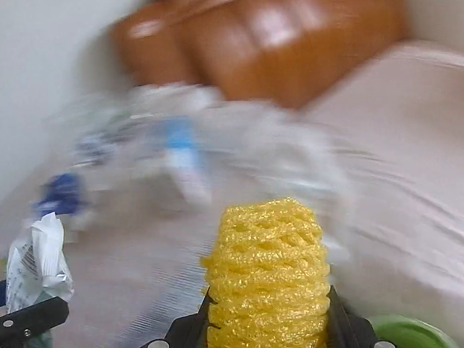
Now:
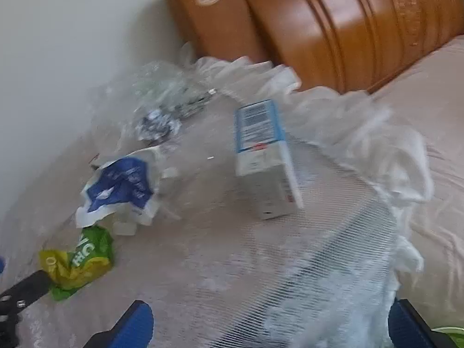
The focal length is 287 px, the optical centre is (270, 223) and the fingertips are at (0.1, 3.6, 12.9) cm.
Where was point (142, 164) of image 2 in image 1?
[78, 179]
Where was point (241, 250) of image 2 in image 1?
[162, 247]
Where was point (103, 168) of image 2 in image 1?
[46, 184]
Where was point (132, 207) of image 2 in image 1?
[73, 217]
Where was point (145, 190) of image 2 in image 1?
[82, 202]
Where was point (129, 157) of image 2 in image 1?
[65, 174]
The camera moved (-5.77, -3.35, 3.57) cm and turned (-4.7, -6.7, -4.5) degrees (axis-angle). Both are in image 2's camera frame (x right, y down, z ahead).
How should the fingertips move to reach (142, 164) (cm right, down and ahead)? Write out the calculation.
In image 1: (78, 179)
Lens distortion: too large to triangulate
Depth ~ 26.4 cm
Right of the camera ~ -12.8 cm
Down from the camera ~ -5.9 cm
Offset = (right, down, depth) - fingertips = (-12.8, -5.9, 26.4) - (0.1, 3.6, 12.9) = (-12.9, -9.5, 13.5) cm
Between the fingers? no
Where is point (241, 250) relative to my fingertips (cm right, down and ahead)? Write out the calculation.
In image 1: (162, 247)
Lens distortion: too large to triangulate
Depth ~ 26.4 cm
Right of the camera = (x - centre x) * depth / focal length = (241 - 270) * 26.4 / 287 = -2.7 cm
Down from the camera = (y - centre y) * depth / focal length = (250 - 223) * 26.4 / 287 = 2.5 cm
Offset = (right, down, depth) - fingertips = (-2.7, 2.5, 26.4) - (0.1, 3.6, 12.9) = (-2.8, -1.1, 13.5) cm
Between the fingers? no
